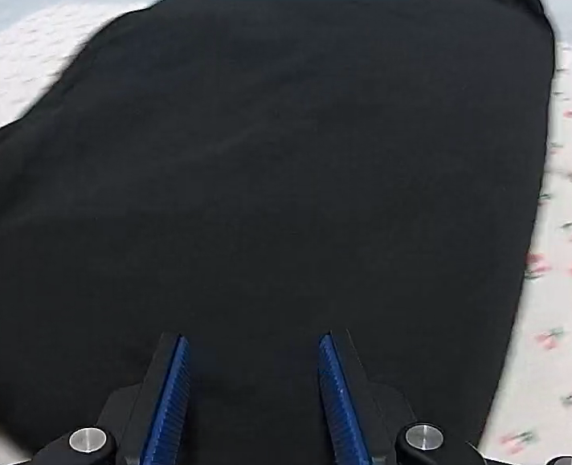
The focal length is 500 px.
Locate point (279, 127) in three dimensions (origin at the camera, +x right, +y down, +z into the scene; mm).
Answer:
(-3, -44, 205)

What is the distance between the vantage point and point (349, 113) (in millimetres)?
206

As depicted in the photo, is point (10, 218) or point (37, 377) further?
point (10, 218)

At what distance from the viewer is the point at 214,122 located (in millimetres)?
216

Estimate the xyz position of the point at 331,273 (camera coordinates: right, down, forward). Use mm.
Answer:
(15, 13, 160)

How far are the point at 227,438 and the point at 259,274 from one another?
0.06m

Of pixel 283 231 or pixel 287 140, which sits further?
pixel 287 140

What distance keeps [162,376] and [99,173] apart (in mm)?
135

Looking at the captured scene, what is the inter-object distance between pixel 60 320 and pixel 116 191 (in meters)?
0.06

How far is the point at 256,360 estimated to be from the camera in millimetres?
144

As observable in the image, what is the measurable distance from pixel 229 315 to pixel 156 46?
0.18m

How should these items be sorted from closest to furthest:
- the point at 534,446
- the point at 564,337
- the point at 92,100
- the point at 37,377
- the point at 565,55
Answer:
1. the point at 37,377
2. the point at 534,446
3. the point at 564,337
4. the point at 92,100
5. the point at 565,55

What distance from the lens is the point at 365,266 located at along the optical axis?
0.527 feet

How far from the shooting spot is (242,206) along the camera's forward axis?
0.18 meters

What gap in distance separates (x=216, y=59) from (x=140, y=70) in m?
0.04

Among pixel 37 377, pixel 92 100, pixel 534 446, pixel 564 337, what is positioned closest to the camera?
pixel 37 377

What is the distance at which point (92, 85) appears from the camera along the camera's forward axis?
24.8 centimetres

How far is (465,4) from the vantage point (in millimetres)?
260

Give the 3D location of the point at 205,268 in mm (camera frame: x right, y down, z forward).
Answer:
(-27, 12, 168)

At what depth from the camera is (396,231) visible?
16.7 centimetres

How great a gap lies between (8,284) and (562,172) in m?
0.30

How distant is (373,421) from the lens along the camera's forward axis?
8.6cm
